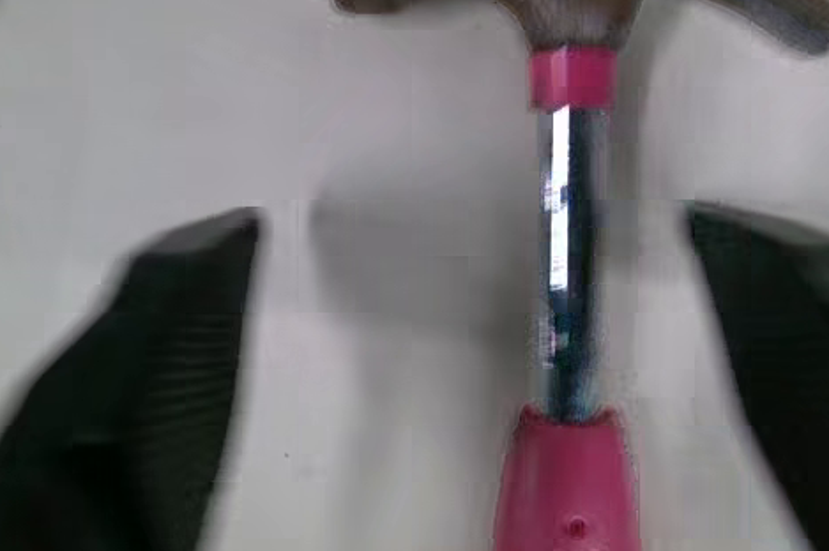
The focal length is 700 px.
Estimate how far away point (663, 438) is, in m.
0.105
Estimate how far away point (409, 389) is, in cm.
10.9
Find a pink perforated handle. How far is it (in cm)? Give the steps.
Position in the image: (566, 525)
Edges: (499, 500), (633, 500)
Apparent size = 633 - 499 = 134 px
True size ~ 1.9 cm
Depth = focal length * true size / apparent size = 700 * 1.9 / 134 = 9.9 cm
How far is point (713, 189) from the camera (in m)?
0.103
